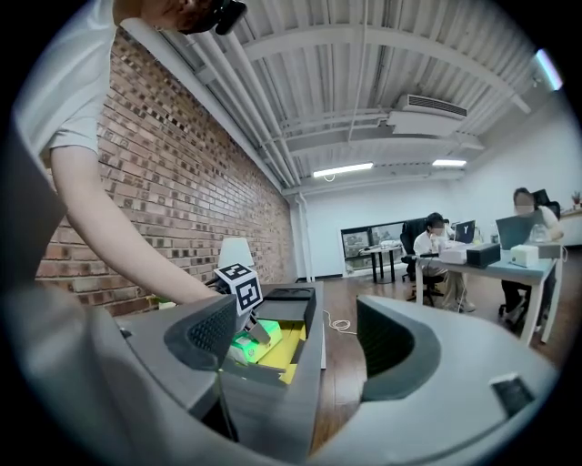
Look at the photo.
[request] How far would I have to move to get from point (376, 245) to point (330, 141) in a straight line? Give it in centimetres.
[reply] Around 288.0 cm.
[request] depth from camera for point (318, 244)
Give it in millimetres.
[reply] It's 3831 mm away.
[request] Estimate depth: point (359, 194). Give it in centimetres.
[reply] Around 370.8 cm.
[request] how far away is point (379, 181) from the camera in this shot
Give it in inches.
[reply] Its depth is about 124.7 in.
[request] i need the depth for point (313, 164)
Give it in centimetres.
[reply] Close to 314.6 cm.
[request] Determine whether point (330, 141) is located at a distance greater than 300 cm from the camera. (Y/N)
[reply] N
